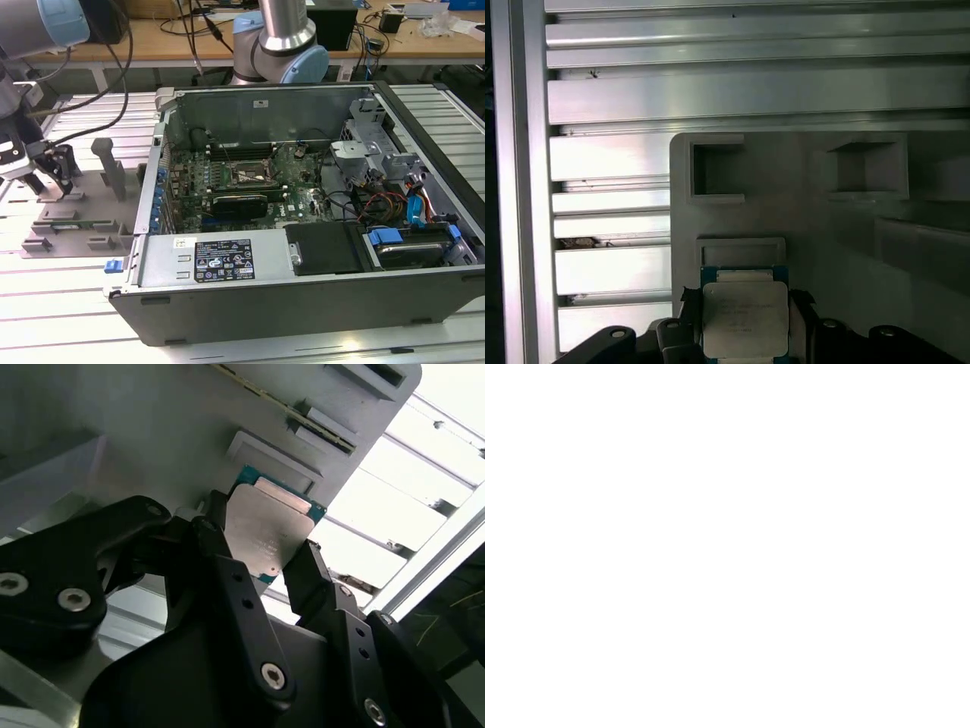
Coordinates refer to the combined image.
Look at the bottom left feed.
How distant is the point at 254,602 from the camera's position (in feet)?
0.27

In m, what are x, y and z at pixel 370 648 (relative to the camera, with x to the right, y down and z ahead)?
(0.039, 0.032, 0.090)

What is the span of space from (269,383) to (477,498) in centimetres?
15.9

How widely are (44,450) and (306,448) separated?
13.7 centimetres

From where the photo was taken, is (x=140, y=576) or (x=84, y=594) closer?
(x=84, y=594)

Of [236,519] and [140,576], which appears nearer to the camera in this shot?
[140,576]

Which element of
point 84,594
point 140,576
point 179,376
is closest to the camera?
point 84,594

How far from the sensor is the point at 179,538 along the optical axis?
0.11 meters

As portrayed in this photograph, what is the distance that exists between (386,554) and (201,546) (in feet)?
0.58

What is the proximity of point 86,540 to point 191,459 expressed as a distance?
4.64 inches

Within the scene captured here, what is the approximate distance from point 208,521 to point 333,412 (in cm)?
10.6

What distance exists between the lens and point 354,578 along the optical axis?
0.24m

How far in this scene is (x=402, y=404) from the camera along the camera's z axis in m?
0.17

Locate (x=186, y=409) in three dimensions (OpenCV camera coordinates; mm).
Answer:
(-32, -77, 171)

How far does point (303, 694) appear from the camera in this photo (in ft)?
0.23

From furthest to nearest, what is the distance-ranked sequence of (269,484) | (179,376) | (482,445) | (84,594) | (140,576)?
(482,445)
(179,376)
(269,484)
(140,576)
(84,594)

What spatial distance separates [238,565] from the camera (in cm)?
9.5

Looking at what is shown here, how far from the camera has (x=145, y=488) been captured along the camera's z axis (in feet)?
0.64

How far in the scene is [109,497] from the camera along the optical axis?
0.20 m

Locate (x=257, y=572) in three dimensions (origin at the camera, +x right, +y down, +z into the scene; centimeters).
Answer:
(0.9, 1.6, 16.2)

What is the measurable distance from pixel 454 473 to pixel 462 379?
0.183 ft

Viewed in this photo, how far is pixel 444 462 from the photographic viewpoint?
7.52 inches
